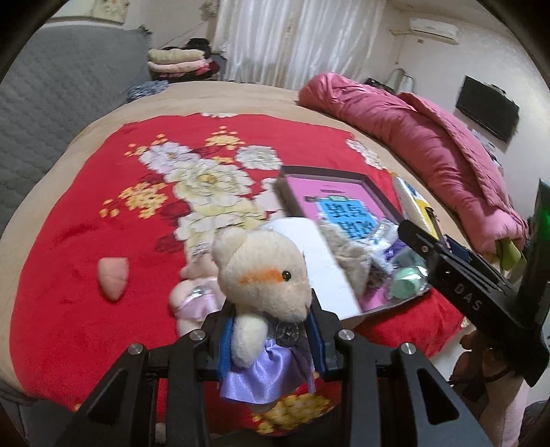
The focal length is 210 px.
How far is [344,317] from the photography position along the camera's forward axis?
0.155 meters

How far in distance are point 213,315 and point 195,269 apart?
0.441 ft

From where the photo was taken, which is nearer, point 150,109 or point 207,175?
point 207,175

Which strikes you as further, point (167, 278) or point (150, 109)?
point (150, 109)

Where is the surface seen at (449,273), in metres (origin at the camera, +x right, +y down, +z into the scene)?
(0.101, 0.019, 0.089)

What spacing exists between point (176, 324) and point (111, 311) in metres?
0.083

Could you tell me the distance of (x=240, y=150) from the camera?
0.475 meters

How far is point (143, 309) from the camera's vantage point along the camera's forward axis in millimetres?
192

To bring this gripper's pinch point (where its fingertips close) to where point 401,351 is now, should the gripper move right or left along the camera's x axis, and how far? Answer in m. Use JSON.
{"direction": "right", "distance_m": 0.050}

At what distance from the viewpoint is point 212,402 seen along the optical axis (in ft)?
0.499

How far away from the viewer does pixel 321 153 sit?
558mm

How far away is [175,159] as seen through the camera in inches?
16.12

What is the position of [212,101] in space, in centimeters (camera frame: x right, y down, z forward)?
(-27.4, -62.8, 78.1)

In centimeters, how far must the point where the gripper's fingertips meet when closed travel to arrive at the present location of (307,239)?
9.6

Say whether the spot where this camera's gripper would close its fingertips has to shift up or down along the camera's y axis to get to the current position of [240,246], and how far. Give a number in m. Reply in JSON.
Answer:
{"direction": "up", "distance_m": 0.032}

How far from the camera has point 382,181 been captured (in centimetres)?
52.3

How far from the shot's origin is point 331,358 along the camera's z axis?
0.068 metres

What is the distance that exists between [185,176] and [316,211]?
25.5cm

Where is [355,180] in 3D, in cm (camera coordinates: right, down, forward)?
(19.5, -14.1, 45.7)

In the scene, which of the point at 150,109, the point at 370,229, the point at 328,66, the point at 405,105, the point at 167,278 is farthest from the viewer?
the point at 328,66

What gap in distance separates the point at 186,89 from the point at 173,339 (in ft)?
4.645

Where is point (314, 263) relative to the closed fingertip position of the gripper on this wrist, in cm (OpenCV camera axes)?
(3.8, -1.3, 5.9)

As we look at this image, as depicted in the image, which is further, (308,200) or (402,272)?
(308,200)

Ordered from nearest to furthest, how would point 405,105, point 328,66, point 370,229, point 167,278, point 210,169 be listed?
point 167,278
point 370,229
point 210,169
point 405,105
point 328,66

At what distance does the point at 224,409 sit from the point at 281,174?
1.193 ft

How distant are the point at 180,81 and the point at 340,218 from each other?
5.974ft

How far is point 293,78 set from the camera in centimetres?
217.5
